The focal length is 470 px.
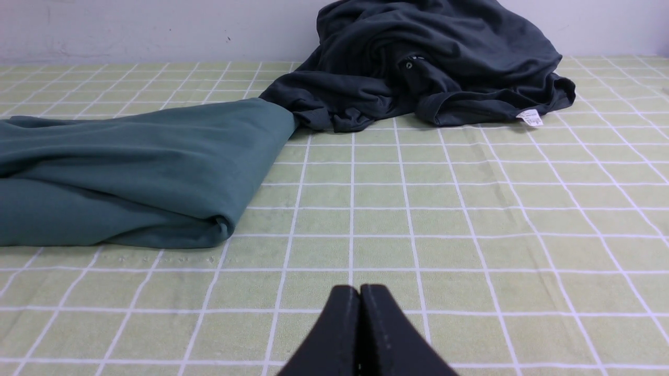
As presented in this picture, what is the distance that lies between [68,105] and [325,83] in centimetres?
33.8

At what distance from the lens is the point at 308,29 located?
69.9 centimetres

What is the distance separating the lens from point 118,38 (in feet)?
2.32

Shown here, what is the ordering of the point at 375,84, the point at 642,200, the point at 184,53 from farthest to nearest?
the point at 184,53, the point at 375,84, the point at 642,200

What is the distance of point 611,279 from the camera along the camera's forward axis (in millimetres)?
330

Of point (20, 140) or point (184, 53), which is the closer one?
point (20, 140)

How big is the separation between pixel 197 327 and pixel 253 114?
0.23 metres

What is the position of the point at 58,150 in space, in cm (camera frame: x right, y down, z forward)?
(-23.0, -3.7, 38.3)

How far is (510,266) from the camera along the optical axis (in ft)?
1.13

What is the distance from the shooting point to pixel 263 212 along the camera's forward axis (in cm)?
40.6

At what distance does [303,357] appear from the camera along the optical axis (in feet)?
0.27

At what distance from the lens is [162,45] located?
71.5 cm

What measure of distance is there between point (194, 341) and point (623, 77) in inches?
24.01

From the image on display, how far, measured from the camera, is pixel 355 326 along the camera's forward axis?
0.307 feet

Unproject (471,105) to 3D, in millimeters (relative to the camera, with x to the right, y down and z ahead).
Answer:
(138, -100, 517)

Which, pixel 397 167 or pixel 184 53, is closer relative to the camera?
pixel 397 167

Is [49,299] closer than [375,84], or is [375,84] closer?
[49,299]

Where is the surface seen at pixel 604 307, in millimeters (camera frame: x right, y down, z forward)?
(169, 72, 310)

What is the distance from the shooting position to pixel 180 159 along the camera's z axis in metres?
0.38

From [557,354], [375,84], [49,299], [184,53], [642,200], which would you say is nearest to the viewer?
[557,354]

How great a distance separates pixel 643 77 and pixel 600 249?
1.249 feet

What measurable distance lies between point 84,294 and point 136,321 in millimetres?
53

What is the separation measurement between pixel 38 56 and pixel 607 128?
78.8cm
